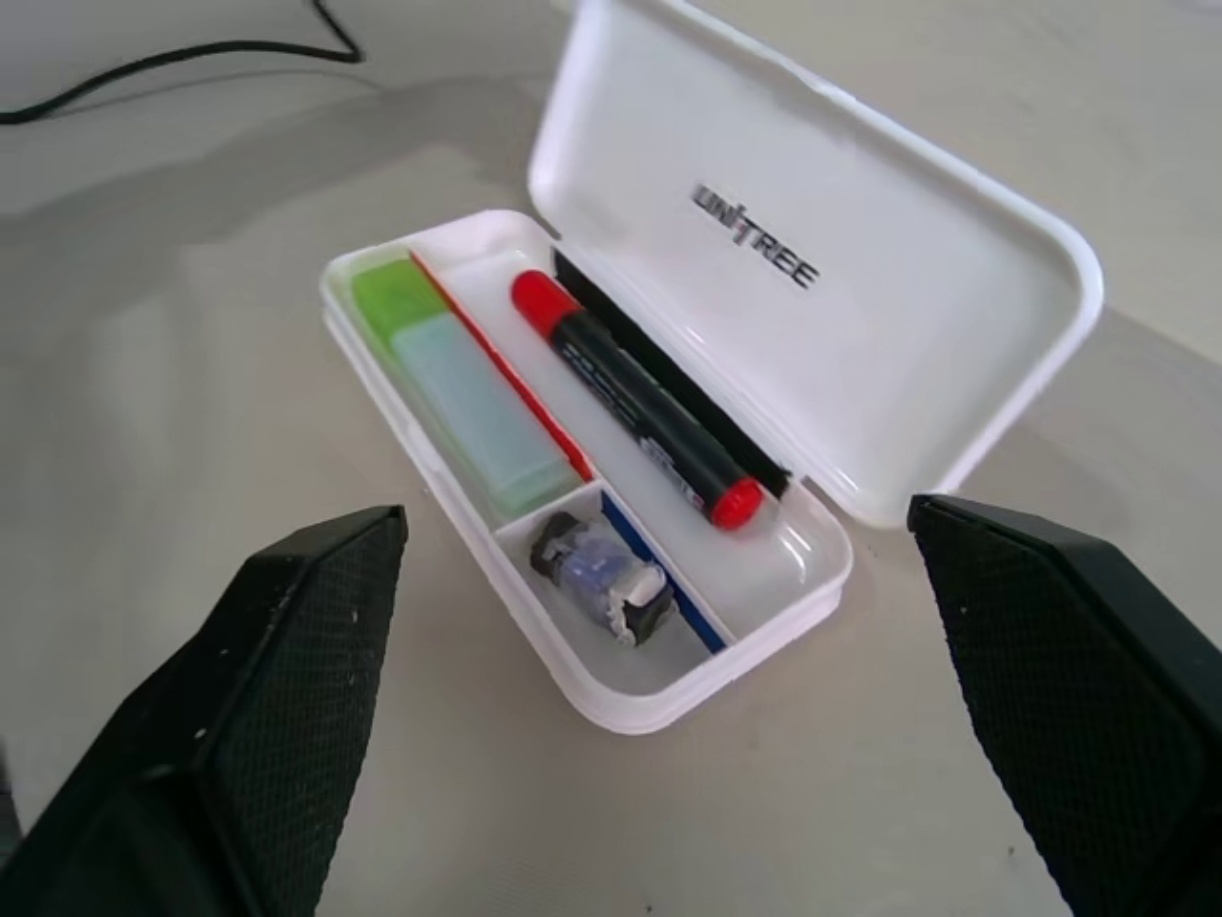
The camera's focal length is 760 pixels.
(1) Work out how far the black strip at 753,459 is from the camera's viewpoint. A rough figure will do.
Solution: 22 cm
(2) What's the depth to the red marker at 680,447? A rough figure will do.
Solution: 23 cm
(3) Taking depth into account, what's the distance between the red marker at 680,447 and the black strip at 753,459? A rough figure will do.
Solution: 2 cm
